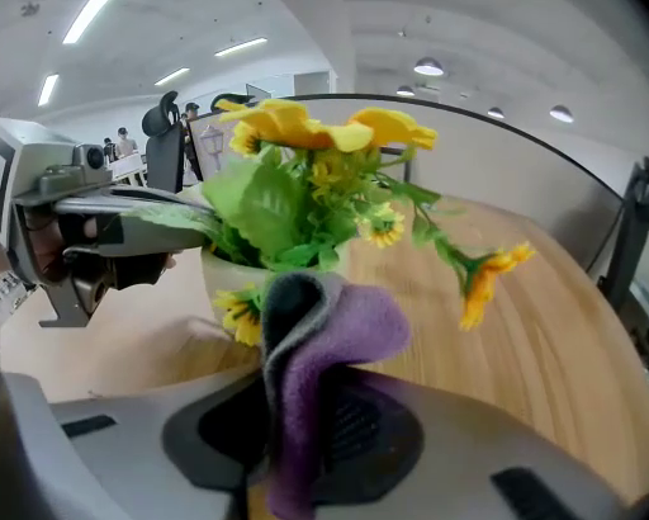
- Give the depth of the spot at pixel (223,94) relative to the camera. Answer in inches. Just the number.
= 33.5
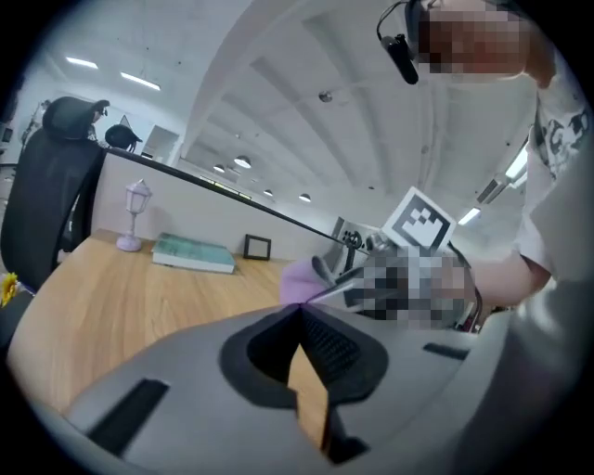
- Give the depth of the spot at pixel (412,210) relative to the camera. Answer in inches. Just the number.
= 4.5
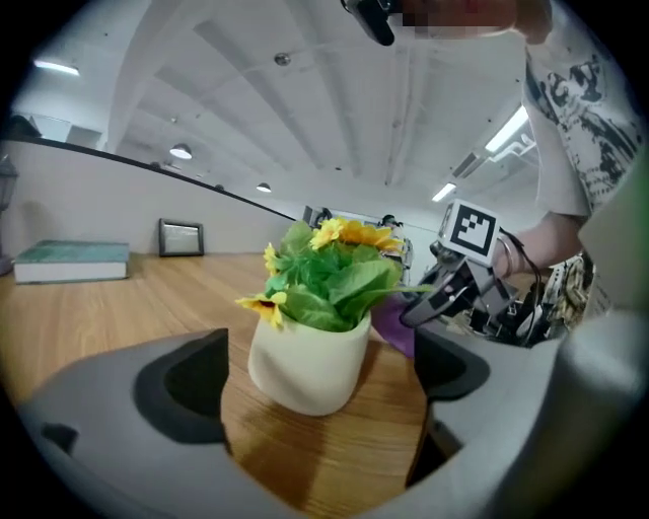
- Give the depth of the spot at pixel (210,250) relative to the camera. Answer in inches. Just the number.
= 20.2
